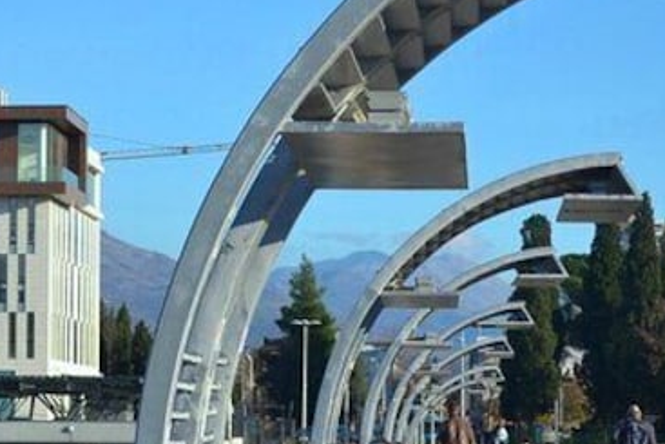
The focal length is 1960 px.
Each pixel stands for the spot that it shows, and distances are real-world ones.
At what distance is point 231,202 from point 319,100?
141 cm

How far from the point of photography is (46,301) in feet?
259

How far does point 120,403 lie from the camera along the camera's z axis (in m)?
63.3

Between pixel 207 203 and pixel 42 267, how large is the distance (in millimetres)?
70221

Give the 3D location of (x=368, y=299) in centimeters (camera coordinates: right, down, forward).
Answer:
(42, 91, 2289)

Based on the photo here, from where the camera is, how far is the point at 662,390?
7154cm

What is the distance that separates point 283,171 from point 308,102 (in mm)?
480

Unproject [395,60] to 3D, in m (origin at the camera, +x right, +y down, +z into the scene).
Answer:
(0.35, -0.89, 10.85)

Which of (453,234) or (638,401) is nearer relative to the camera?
(453,234)

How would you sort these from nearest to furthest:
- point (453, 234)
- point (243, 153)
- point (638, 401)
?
1. point (243, 153)
2. point (453, 234)
3. point (638, 401)

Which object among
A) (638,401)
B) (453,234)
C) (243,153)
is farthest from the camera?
(638,401)

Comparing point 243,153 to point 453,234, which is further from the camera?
point 453,234

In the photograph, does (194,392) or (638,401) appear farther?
(638,401)

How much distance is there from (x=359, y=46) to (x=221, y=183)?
6.15 feet

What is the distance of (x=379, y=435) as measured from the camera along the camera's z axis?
36.7 metres

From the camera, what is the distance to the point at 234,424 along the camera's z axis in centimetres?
7716

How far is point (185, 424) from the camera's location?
10.1m

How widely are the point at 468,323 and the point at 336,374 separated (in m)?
14.8

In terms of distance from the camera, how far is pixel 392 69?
10.9 meters

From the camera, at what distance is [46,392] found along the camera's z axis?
64.0 m

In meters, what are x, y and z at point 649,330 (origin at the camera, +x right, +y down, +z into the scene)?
(12.11, 4.17, 75.48)

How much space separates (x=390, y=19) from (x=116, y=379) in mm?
53792

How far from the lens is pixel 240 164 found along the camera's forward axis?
29.3 feet
